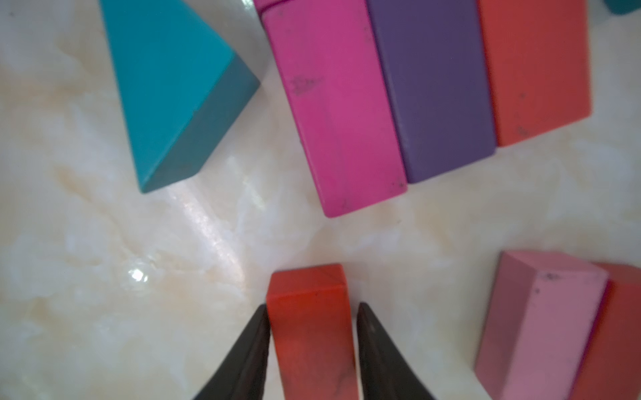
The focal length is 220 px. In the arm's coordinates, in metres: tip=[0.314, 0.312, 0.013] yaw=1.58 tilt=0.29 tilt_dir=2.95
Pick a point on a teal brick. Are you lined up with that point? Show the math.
Teal brick: pixel (188, 85)
Spot straight below the gripper: (314, 319)
Gap right in the picture ~ -0.032 m
Gap up in the picture ~ 0.079 m
Picture right, in the arm's axes = (cos(yaw), sin(yaw)) = (cos(1.58), sin(1.58)) = (-0.009, 1.000)
Picture up, in the arm's axes = (-sin(yaw), cos(yaw)) = (-1.000, -0.009)
Move = gap right * picture right + gap up * picture up = -0.032 * (-0.009, 1.000) + 0.079 * (-1.000, -0.009) = (-0.079, -0.033) m
Target = tip + move = (0.314, 0.312) + (-0.079, -0.033) = (0.235, 0.279) m
Length of the move = sqrt((-0.079)**2 + (-0.033)**2) = 0.086 m
Lined up (within 0.02 m)? 0.086 >= 0.02, so no
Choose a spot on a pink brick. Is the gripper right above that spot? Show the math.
Pink brick: pixel (548, 286)
Spot straight below the gripper: (314, 319)
Gap right in the picture ~ 0.086 m
Gap up in the picture ~ 0.020 m
Picture right, in the arm's axes = (cos(yaw), sin(yaw)) = (cos(1.58), sin(1.58)) = (-0.009, 1.000)
Picture up, in the arm's axes = (-sin(yaw), cos(yaw)) = (-1.000, -0.009)
Move = gap right * picture right + gap up * picture up = 0.086 * (-0.009, 1.000) + 0.020 * (-1.000, -0.009) = (-0.021, 0.086) m
Target = tip + move = (0.314, 0.312) + (-0.021, 0.086) = (0.293, 0.398) m
Length of the move = sqrt((-0.021)**2 + 0.086**2) = 0.089 m
Lined up (within 0.02 m)? 0.089 >= 0.02, so no
